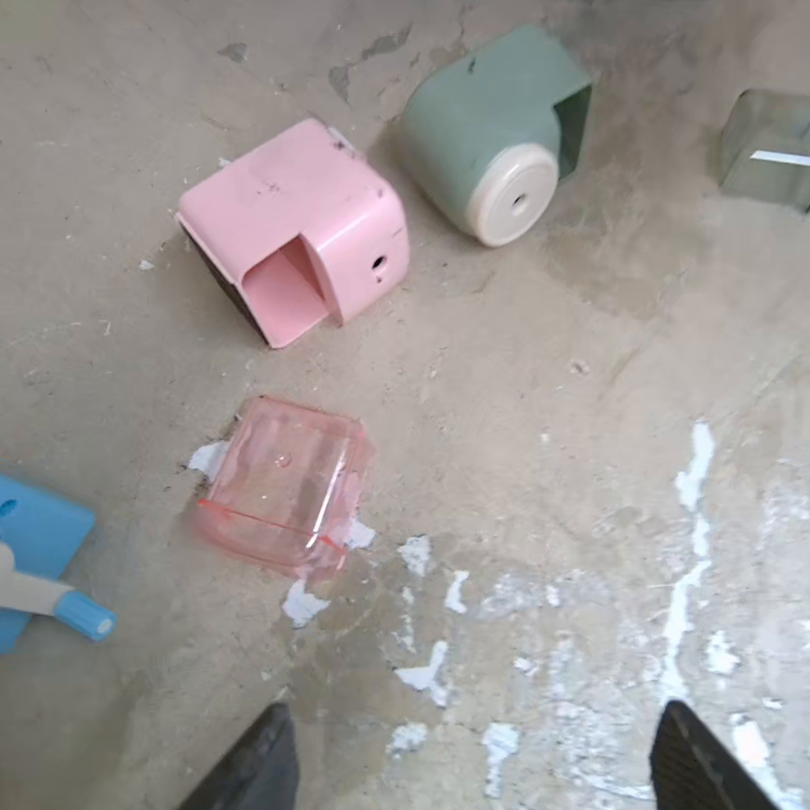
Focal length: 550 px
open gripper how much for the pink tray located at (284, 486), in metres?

about 0.064 m

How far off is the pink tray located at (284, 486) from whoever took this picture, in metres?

about 0.241 m

